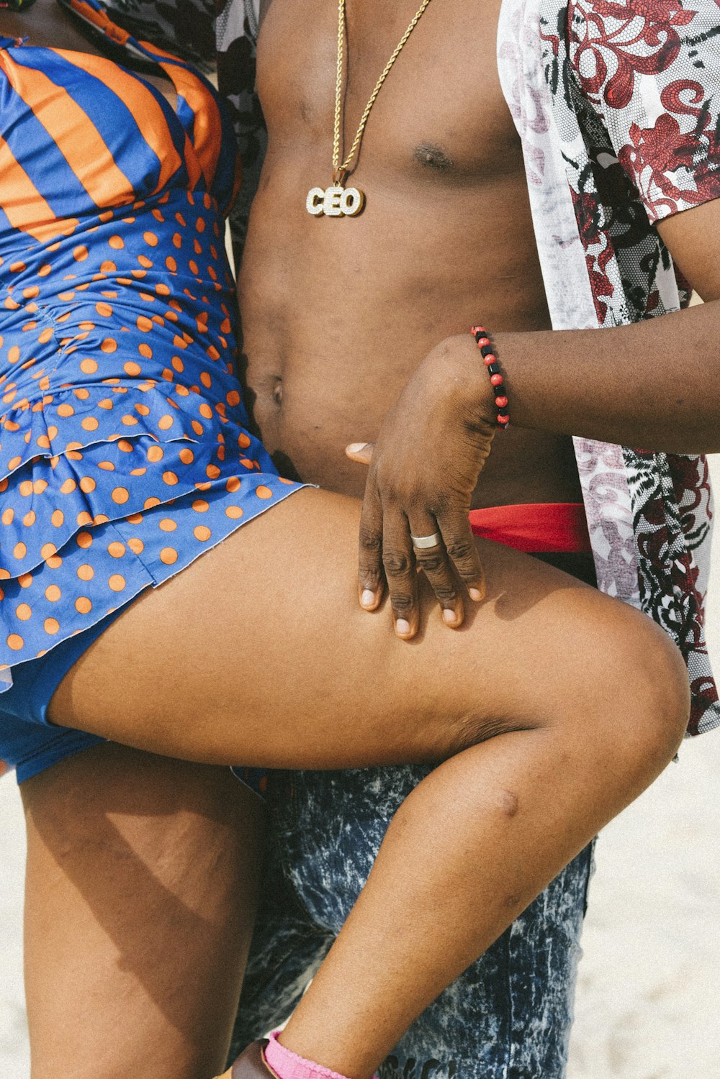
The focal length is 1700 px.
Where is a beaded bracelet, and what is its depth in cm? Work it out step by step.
Location: (493, 375)
Opposite edges: (479, 326), (506, 429)
Span in the image = sqrt((506 - 479)**2 + (429 - 326)**2) = 106 px
Real span ~ 6.3 cm
Distance from the camera = focal length * real span / span in the image = 1700 * 6.3 / 106 = 101.0 cm
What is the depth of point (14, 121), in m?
1.167
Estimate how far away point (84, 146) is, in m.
1.177
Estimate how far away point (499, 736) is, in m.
1.015
